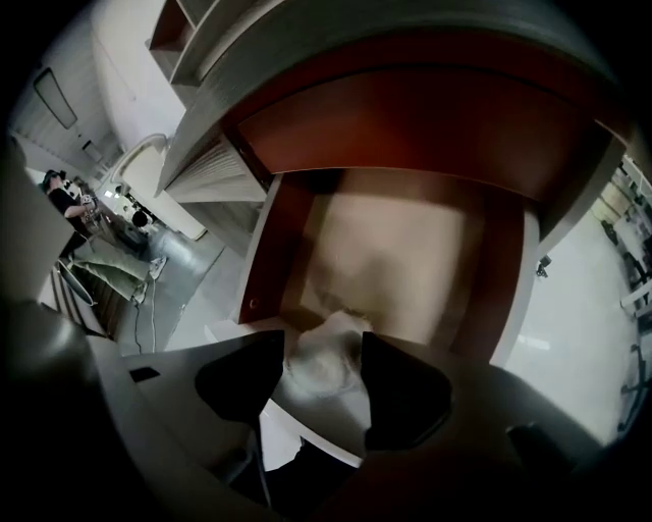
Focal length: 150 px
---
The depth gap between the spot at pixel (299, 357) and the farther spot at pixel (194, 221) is 0.78 m.
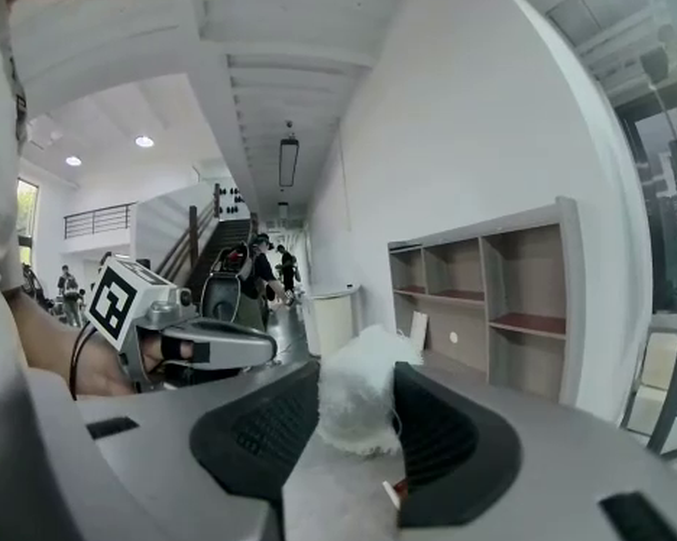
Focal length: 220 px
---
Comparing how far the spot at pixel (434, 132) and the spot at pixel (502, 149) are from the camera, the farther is the spot at pixel (434, 132).
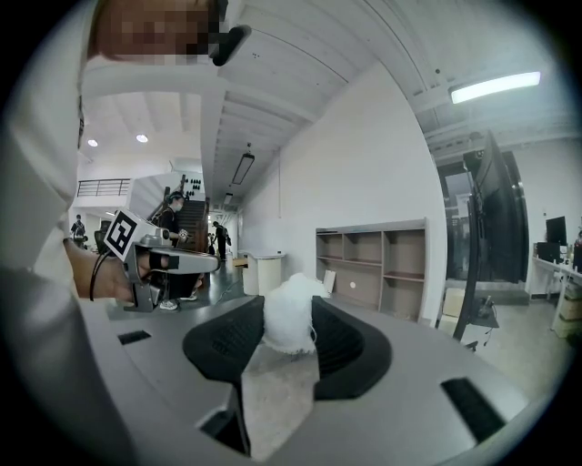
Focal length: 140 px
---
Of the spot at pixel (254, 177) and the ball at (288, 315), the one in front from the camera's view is the ball at (288, 315).
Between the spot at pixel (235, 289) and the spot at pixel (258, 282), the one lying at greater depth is the spot at pixel (235, 289).
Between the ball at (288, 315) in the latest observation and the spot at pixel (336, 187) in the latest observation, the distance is 1.34 m.
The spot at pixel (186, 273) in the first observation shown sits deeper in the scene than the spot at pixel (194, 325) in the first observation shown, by 0.17 m.
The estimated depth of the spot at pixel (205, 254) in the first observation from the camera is 0.83 m.
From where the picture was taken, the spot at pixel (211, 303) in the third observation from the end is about 0.73 m away.
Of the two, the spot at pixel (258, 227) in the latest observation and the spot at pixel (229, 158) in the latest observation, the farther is the spot at pixel (258, 227) in the latest observation.
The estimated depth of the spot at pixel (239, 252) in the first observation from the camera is 0.78 m.
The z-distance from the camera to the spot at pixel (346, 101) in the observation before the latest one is 1.92 m.
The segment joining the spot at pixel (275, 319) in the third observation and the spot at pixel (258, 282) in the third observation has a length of 1.71 m.
